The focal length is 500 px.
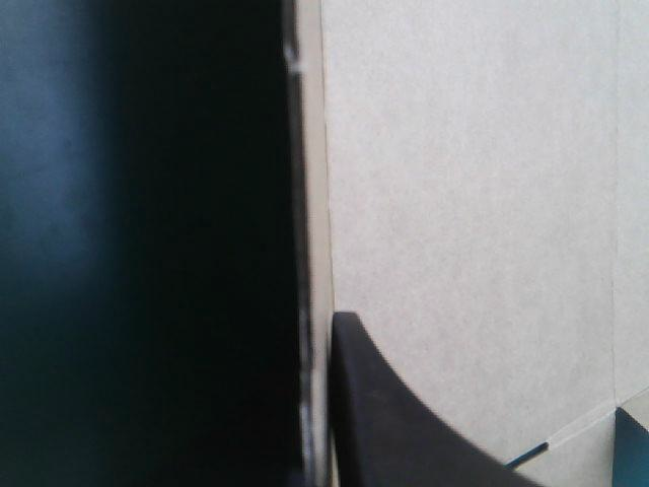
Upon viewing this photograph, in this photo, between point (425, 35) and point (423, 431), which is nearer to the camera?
point (423, 431)

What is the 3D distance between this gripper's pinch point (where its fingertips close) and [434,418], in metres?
0.048

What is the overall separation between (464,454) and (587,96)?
0.690ft

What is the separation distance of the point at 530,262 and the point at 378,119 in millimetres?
100

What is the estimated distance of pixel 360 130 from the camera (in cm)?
16.4

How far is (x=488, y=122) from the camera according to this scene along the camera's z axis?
195mm

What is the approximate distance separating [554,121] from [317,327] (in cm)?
16.2

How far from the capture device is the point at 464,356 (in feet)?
0.650

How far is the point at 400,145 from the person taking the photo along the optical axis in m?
0.173

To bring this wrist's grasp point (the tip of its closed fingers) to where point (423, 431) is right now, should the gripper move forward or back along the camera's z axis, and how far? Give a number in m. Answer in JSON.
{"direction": "back", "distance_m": 0.049}

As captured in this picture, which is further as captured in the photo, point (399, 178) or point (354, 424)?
point (399, 178)

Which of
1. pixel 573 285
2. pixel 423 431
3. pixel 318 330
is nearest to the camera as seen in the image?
pixel 423 431

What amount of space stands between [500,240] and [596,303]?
7.9cm

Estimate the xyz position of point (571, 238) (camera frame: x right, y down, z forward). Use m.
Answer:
(0.114, 0.009, 0.229)

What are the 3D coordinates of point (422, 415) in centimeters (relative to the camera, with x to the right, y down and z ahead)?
(1.5, 2.9, 7.5)

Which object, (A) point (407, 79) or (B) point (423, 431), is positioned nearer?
(B) point (423, 431)

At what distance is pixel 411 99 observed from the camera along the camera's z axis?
174 mm

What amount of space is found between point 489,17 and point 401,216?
8.5cm

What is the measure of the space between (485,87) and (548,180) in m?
0.054

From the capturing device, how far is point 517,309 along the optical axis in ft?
0.700

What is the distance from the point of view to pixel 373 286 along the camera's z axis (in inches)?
6.77

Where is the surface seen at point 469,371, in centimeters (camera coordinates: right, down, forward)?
(5.9, 6.1, 20.0)

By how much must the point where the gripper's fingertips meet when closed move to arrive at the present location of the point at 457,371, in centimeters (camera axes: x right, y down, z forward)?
(5.2, 2.8, 7.6)

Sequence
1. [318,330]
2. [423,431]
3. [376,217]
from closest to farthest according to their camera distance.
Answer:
1. [423,431]
2. [318,330]
3. [376,217]

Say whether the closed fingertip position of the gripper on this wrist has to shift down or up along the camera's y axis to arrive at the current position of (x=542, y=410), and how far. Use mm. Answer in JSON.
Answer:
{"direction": "down", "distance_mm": 55}

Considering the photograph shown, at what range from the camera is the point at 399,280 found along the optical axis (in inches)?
6.98

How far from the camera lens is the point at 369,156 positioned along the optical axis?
0.547ft
